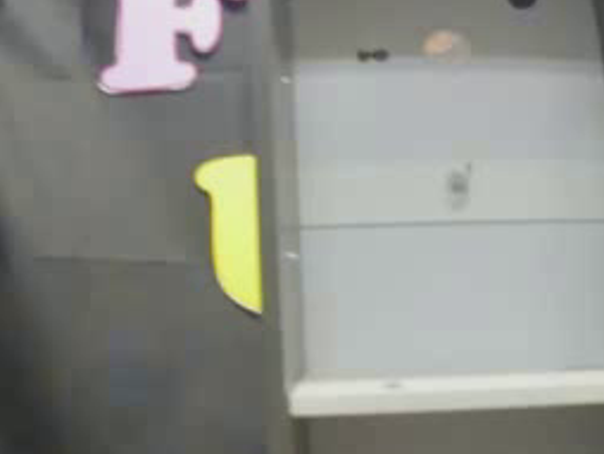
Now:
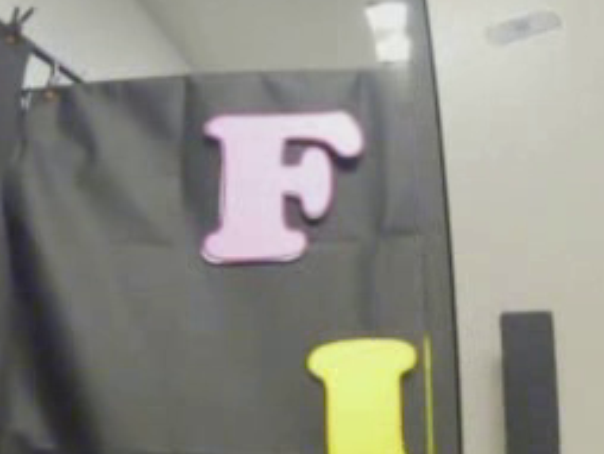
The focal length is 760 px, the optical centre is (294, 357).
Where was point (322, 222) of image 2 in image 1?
[210, 55]
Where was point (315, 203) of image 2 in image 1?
[204, 39]
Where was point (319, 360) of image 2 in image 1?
[205, 174]
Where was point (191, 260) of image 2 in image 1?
[89, 91]
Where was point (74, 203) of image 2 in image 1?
out of view
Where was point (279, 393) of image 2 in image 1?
[168, 204]
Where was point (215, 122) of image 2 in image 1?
out of view
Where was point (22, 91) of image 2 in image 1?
out of view
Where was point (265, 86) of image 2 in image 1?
out of view
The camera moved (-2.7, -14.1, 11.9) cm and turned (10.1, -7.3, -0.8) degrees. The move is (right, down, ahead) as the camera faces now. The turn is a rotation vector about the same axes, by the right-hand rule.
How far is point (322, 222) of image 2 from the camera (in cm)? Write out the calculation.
In image 1: (210, 55)
Lens distortion: too large to triangulate
Estimated depth: about 132.5 cm
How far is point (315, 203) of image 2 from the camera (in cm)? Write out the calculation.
In image 1: (204, 39)
Lens distortion: too large to triangulate
Estimated depth: about 134.6 cm
